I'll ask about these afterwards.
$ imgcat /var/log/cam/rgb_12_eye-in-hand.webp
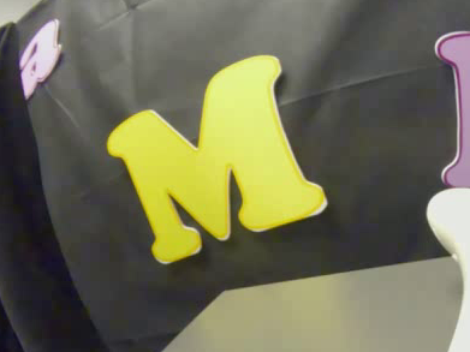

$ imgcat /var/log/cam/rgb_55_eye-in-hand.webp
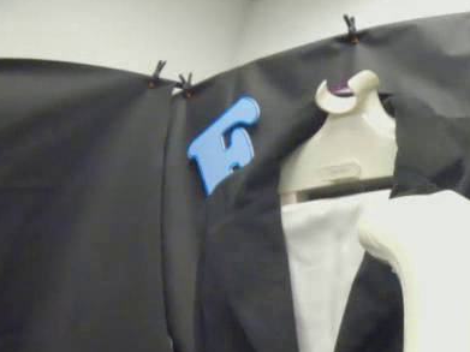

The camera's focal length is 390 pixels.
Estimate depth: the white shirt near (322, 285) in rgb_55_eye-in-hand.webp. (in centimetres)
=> 29.6
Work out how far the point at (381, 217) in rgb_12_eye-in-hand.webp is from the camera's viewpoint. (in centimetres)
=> 55.6
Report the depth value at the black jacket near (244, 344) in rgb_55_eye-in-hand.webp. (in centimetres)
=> 34.4
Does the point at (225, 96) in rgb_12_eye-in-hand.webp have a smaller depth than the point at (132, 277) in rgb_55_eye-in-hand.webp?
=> Yes
